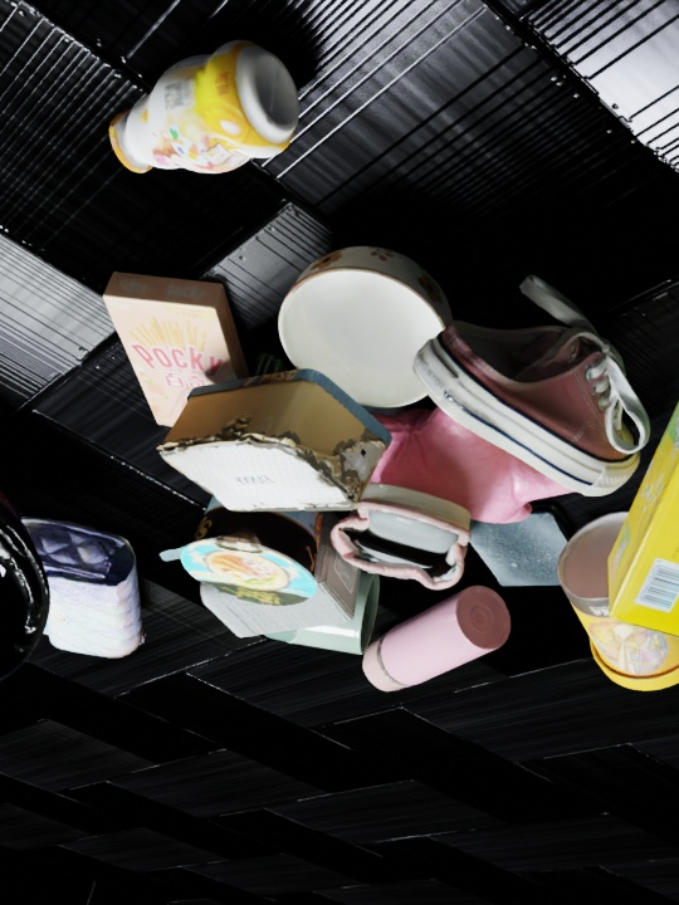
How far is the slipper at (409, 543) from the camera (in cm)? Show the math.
Edge pixels: (331, 531), (464, 568)
Actual span across the line of sight ~ 11.0 cm
Span in pixels = sqrt((464 - 331)**2 + (568 - 531)**2) = 138 px
Focal length ~ 1150 px
Depth = focal length * actual span / span in pixels = 1150 * 11.0 / 138 = 91.7 cm
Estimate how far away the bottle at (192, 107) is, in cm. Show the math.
Edge pixels: (111, 146), (295, 85)
Actual span across the line of sight ~ 10.8 cm
Span in pixels = sqrt((295 - 111)**2 + (146 - 85)**2) = 194 px
Depth = focal length * actual span / span in pixels = 1150 * 10.8 / 194 = 64.0 cm
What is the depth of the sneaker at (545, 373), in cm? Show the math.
Edge pixels: (452, 322), (618, 489)
Actual span across the line of sight ~ 15.4 cm
Span in pixels = sqrt((618 - 452)**2 + (489 - 322)**2) = 235 px
Depth = focal length * actual span / span in pixels = 1150 * 15.4 / 235 = 75.4 cm
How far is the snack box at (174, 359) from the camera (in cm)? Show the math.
Edge pixels: (114, 273), (177, 419)
Actual span across the line of sight ~ 12.0 cm
Span in pixels = sqrt((177 - 114)**2 + (419 - 273)**2) = 159 px
Depth = focal length * actual span / span in pixels = 1150 * 12.0 / 159 = 86.8 cm
